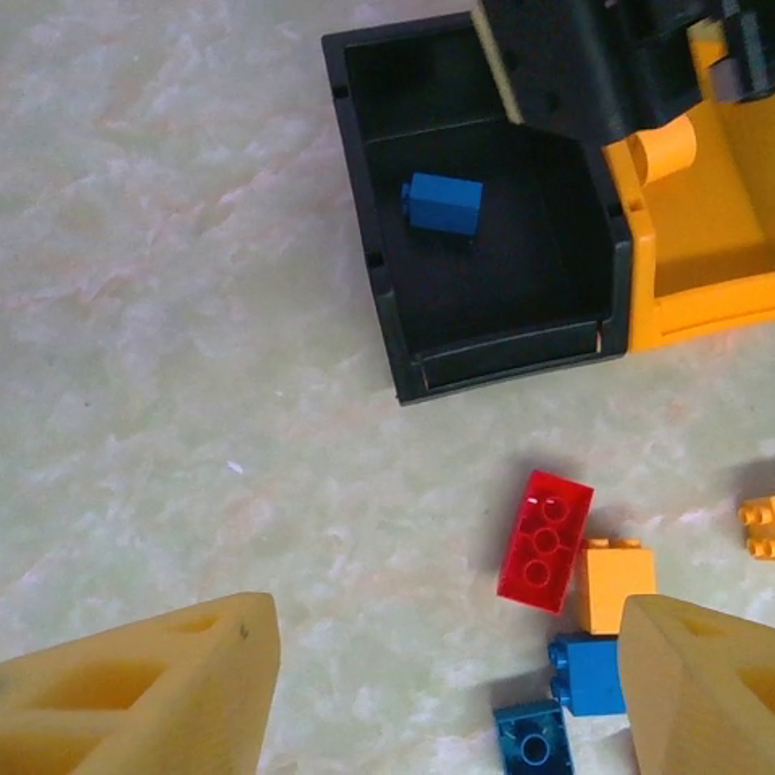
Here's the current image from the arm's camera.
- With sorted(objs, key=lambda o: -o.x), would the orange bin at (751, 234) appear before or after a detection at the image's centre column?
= before
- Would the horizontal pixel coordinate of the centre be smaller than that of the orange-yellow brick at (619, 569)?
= yes
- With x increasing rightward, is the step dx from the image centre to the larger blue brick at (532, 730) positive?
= yes
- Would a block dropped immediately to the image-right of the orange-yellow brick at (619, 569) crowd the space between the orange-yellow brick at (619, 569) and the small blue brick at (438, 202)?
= no
